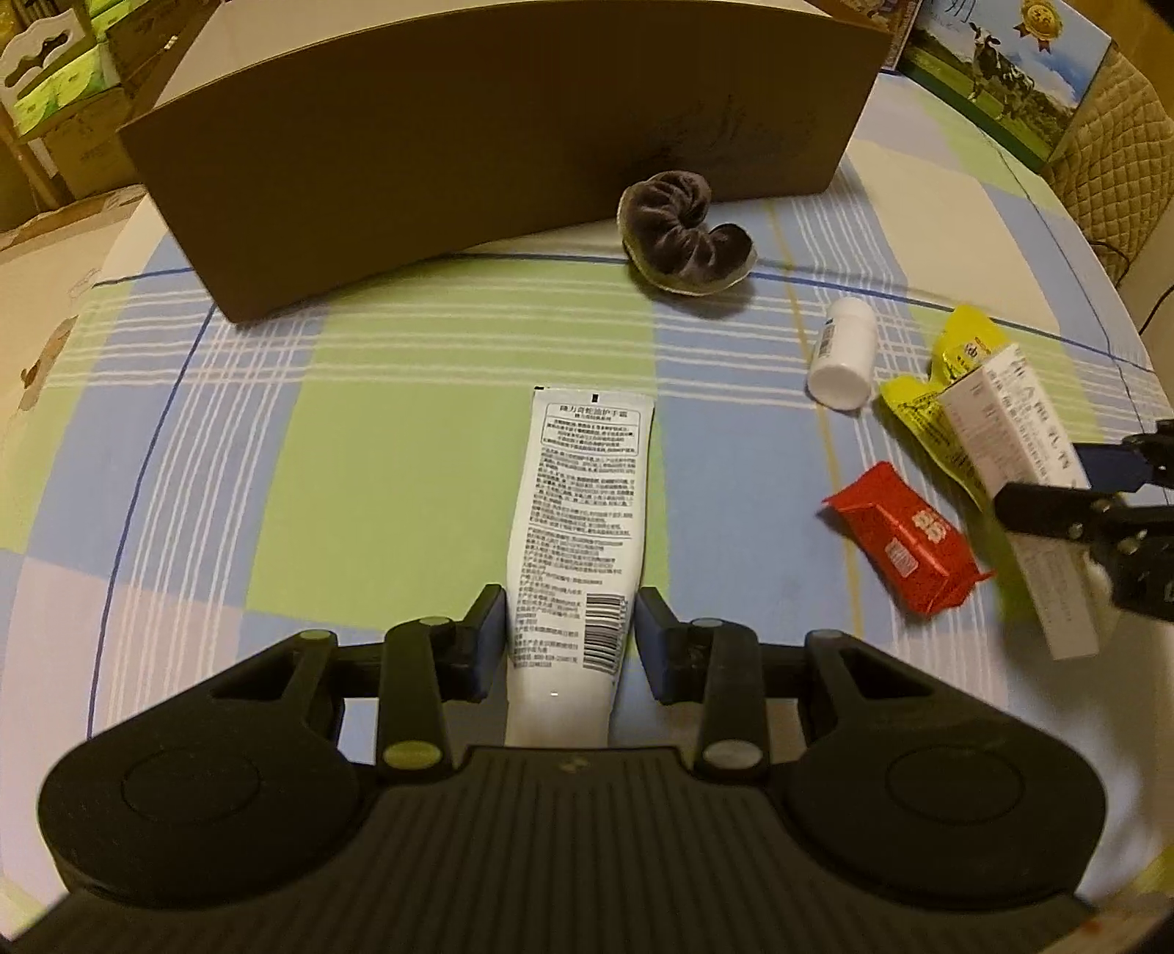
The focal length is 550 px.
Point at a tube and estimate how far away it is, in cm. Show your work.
Pixel: (577, 528)
Edge pixels: (506, 564), (641, 574)
Span in the image = √((641 − 506)² + (574 − 564)²) = 135 px
Real span ≈ 4.0 cm
Depth = focal length × real span ÷ span in the image = 550 × 4.0 ÷ 135 = 16.3 cm
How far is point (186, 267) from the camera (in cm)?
23.8
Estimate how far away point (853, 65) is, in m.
0.19
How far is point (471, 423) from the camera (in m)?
0.20
